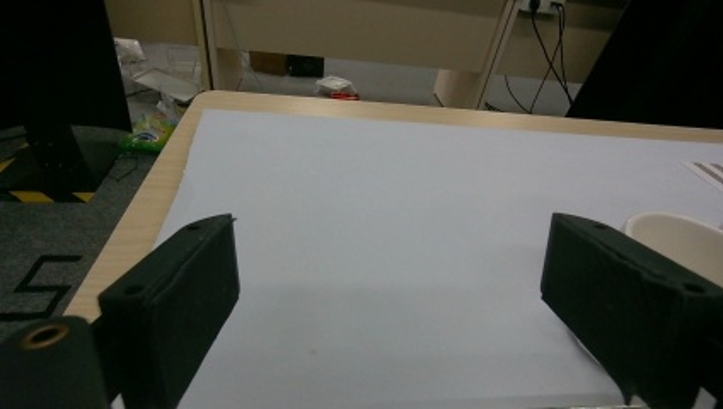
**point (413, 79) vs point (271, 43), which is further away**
Point (413, 79)

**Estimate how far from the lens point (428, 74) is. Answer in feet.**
8.3 ft

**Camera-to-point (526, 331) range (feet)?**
0.7 ft

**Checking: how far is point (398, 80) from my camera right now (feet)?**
7.7 ft

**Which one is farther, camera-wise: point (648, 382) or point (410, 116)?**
Point (410, 116)

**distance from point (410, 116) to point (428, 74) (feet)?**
7.6 ft

